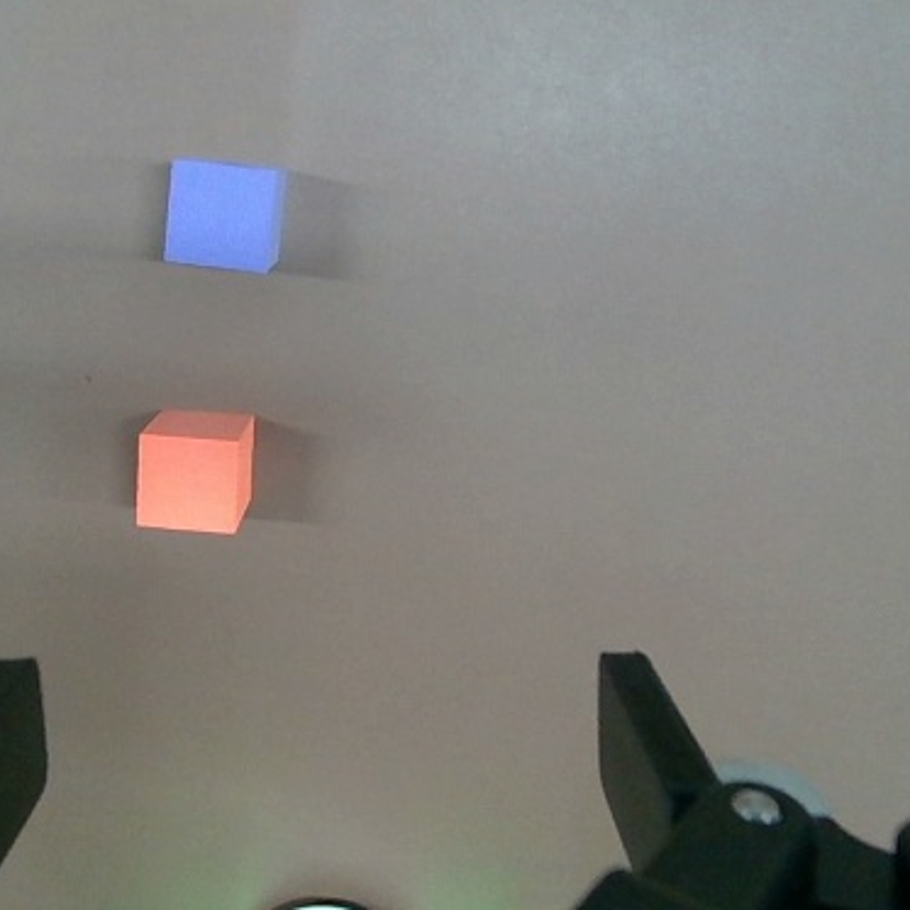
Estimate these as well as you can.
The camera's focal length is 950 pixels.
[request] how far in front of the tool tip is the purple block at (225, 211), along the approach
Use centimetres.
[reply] 38.8 centimetres
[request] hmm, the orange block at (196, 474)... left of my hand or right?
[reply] Left
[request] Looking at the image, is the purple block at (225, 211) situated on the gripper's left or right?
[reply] Left
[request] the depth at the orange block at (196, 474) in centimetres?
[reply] 57.4 centimetres
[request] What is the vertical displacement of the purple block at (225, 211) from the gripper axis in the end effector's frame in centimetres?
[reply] Up 8.2 centimetres
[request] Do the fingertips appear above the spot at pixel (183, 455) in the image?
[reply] No
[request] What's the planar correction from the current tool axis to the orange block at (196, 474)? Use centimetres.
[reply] Left 10.0 centimetres, down 7.6 centimetres
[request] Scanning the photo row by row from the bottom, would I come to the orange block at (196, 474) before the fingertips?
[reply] No
